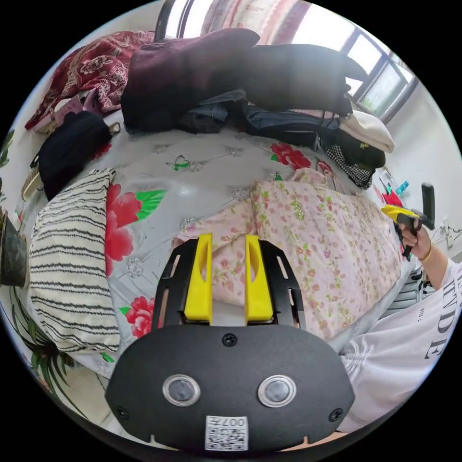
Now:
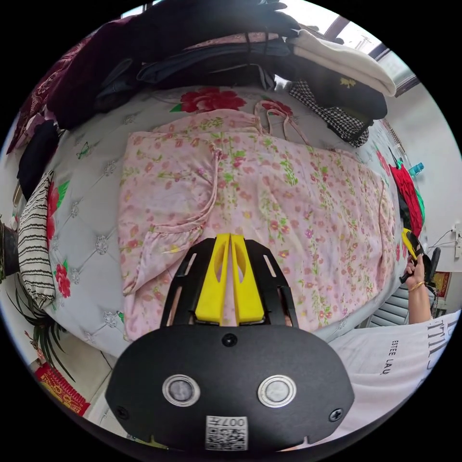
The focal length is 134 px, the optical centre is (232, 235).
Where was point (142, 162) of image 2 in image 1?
[282, 199]
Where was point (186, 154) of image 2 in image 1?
[304, 199]
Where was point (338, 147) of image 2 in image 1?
[356, 191]
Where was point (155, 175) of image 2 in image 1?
[293, 211]
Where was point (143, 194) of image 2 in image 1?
[291, 223]
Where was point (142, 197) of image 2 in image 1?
[292, 225]
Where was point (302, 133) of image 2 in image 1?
[341, 185]
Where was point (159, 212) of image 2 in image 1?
[304, 237]
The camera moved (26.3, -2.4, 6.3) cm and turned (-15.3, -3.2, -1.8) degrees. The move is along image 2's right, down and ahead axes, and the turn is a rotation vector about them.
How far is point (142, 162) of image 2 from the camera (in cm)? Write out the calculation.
In image 1: (282, 199)
Lens distortion: too large to triangulate
Depth by eye ≈ 16.5 cm
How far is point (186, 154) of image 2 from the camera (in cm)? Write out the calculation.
In image 1: (304, 199)
Lens distortion: too large to triangulate
Depth by eye ≈ 18.4 cm
